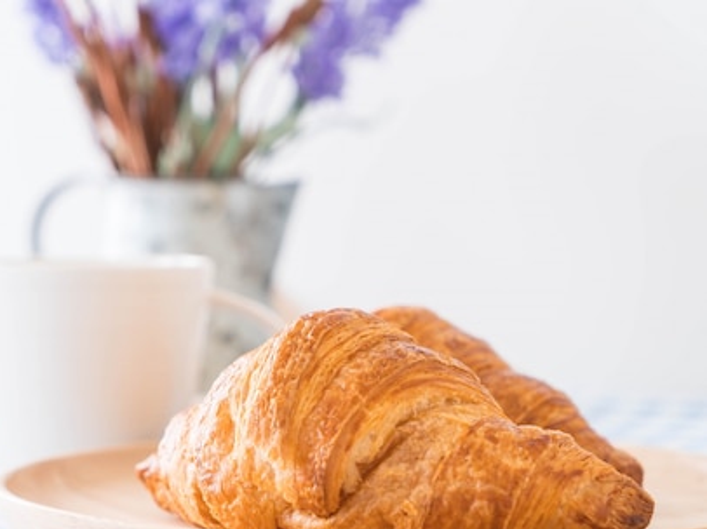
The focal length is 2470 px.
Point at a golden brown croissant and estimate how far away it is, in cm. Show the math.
Position in the image: (375, 449)
Opposite edges: (173, 421), (650, 498)
Size in the image = √((650 - 173)² + (498 - 421)²) = 483 px
True size ≈ 12.7 cm
Depth = focal length · true size / size in the image = 2470 · 12.7 / 483 = 64.9 cm
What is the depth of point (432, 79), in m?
1.262
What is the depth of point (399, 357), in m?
0.659
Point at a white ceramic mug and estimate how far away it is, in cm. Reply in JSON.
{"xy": [84, 348], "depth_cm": 82.0}
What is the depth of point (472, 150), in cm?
126.0
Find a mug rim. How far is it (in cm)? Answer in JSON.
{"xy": [87, 261], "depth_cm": 84.5}
